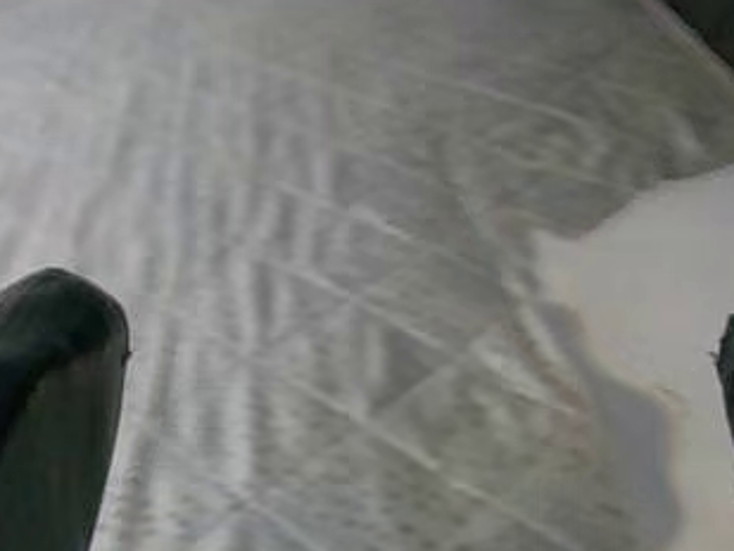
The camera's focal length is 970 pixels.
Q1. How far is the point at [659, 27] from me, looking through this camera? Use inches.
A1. 45.4 inches

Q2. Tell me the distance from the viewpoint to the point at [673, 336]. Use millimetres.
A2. 529 millimetres

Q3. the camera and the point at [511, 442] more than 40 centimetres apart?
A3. yes

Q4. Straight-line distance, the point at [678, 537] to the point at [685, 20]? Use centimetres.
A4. 84.8 centimetres

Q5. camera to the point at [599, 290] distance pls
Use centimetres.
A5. 60.7 centimetres

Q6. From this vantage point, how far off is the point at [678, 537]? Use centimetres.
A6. 45.5 centimetres

